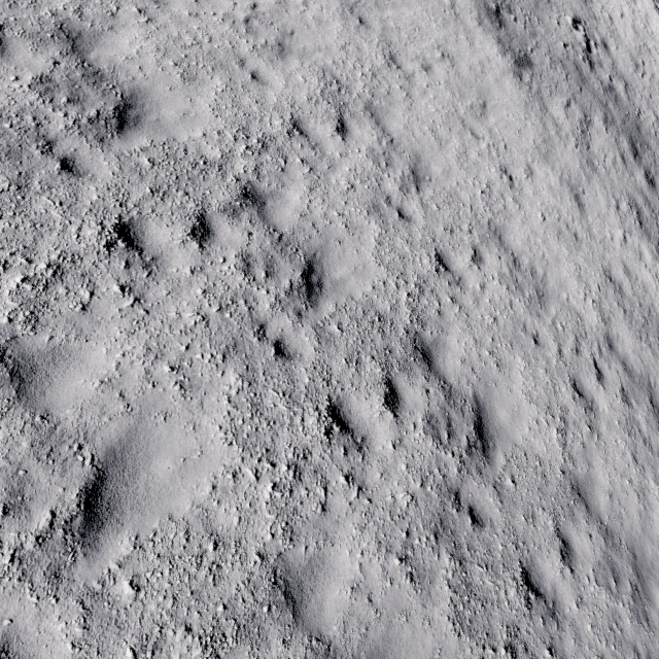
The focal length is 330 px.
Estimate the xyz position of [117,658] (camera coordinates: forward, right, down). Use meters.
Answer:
(3.28, -2.11, 3.28)

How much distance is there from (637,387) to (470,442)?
5.79 m

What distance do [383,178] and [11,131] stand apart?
6276mm

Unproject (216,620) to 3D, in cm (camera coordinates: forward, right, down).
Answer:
(366, -125, 323)

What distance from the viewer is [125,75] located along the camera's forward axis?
575 cm

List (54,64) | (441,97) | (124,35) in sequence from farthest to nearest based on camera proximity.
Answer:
(441,97)
(124,35)
(54,64)

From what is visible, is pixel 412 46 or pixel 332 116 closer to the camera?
pixel 332 116

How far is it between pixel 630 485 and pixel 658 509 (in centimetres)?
84

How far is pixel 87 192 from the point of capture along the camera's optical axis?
4.82m

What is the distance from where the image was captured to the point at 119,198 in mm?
4969

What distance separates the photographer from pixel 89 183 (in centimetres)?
488

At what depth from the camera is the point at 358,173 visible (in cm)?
699

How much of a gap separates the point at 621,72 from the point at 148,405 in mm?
21705

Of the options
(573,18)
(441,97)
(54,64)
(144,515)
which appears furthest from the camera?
(573,18)

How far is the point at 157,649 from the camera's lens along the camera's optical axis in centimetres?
341

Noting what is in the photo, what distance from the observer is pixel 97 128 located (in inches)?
206

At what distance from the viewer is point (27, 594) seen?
321 cm

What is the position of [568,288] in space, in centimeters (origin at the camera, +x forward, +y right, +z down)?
(846, 615, -104)

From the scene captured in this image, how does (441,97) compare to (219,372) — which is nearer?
(219,372)

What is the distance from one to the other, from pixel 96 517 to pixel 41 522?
1.58 ft

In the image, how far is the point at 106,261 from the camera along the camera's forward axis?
4578mm

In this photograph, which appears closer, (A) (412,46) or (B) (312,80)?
(B) (312,80)

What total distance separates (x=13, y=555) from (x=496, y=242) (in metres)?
9.64
